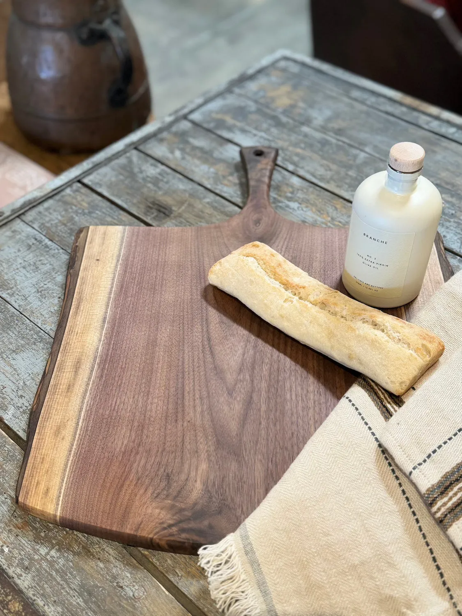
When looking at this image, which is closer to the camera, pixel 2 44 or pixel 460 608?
pixel 460 608

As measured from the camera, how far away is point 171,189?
3.26ft

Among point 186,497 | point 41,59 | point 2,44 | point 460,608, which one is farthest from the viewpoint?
point 2,44

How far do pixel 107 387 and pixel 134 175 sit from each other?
48cm

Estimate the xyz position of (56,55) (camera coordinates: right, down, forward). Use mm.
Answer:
(-432, -625, 1471)

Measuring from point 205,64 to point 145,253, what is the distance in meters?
2.06

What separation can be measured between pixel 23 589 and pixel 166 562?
0.13 metres

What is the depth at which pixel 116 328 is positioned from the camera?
72 cm

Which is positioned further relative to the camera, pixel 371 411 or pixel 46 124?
pixel 46 124

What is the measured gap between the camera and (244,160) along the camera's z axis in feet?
3.25

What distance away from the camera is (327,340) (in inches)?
25.9

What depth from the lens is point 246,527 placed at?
0.53 m

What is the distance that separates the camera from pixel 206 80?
254 centimetres

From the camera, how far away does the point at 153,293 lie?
0.76 meters

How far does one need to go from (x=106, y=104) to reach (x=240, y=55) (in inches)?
50.8

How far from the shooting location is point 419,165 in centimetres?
60

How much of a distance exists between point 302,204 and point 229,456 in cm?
49

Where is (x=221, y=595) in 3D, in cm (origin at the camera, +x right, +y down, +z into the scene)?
(-1, 25, 51)

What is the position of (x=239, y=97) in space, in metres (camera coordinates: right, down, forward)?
(0.02, -0.42, 1.19)

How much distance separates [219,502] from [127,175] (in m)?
0.64

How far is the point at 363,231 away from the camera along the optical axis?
2.16 ft

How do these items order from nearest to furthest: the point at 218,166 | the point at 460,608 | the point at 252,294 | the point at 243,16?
1. the point at 460,608
2. the point at 252,294
3. the point at 218,166
4. the point at 243,16
